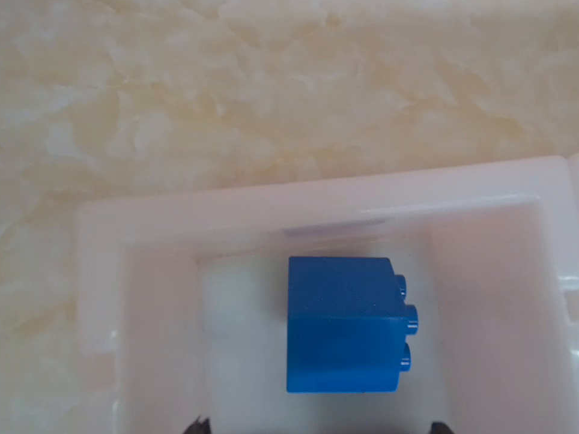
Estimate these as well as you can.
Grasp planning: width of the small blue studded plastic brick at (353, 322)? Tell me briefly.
About 0.037 meters, judging by the image.
